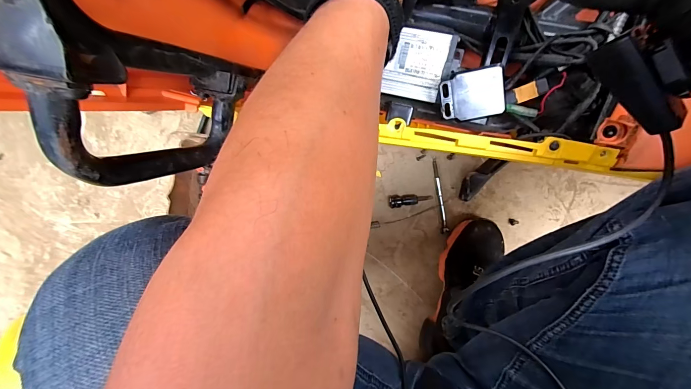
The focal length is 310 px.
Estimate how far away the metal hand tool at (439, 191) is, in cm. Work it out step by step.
Edges: (435, 158), (445, 233)
Actual size parallel to the image plane ≈ 13.9 cm
Apparent size = sqrt((445 - 435)^2 + (233 - 158)^2) = 76 px
Distance = focal length * actual size / apparent size = 310 * 13.9 / 76 = 56.7 cm
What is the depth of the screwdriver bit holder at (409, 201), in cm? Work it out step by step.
Edges: (388, 202), (431, 197)
Actual size parallel to the image plane ≈ 8.0 cm
Apparent size = sqrt((431 - 388)^2 + (202 - 197)^2) = 43 px
Distance = focal length * actual size / apparent size = 310 * 8.0 / 43 = 57.7 cm
